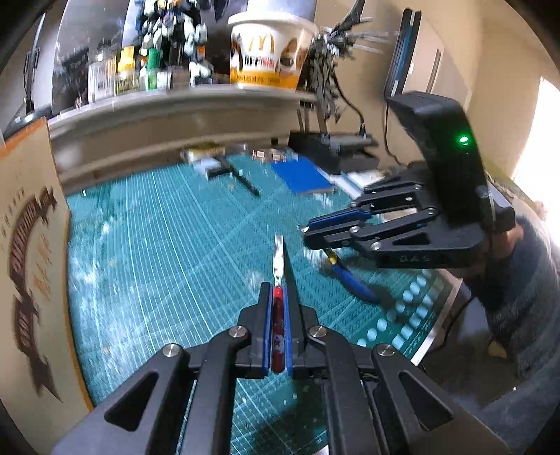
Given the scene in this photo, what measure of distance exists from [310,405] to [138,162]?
0.452 meters

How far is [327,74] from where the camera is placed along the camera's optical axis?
33.8 centimetres

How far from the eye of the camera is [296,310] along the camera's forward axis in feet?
0.301

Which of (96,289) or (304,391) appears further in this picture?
(96,289)

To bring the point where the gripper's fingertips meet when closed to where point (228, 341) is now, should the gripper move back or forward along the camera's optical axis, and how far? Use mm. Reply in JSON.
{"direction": "back", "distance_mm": 57}

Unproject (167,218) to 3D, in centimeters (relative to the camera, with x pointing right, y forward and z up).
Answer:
(-13.7, 24.1, 2.0)

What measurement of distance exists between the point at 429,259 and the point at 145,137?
468 mm

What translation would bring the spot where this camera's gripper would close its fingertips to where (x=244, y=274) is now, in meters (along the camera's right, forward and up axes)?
(-0.033, 0.070, -0.003)

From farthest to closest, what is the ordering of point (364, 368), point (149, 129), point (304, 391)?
1. point (149, 129)
2. point (304, 391)
3. point (364, 368)

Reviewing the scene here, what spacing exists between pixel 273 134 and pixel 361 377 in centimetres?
53.1

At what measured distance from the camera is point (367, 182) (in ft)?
1.325

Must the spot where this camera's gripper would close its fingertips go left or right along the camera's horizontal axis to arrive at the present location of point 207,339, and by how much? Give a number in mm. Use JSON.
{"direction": "left", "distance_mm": 56}

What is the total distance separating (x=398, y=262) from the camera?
5.05 inches

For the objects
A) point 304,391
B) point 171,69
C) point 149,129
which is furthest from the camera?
point 149,129

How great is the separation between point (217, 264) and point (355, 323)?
14.2cm

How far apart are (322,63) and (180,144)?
1.091 feet

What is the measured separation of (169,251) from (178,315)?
7.6 cm

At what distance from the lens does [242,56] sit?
10.67 inches

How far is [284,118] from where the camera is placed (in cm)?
51.2

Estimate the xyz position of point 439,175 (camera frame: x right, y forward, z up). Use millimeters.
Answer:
(105, 109, 39)

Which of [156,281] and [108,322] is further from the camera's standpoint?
[156,281]

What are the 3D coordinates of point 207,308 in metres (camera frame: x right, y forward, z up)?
(-0.061, 0.167, -0.062)

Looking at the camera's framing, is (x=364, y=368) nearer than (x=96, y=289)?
Yes

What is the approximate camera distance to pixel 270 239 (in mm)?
243

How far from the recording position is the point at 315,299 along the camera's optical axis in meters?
0.192

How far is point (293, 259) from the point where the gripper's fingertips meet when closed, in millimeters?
96

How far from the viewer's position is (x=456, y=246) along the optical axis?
0.317 ft
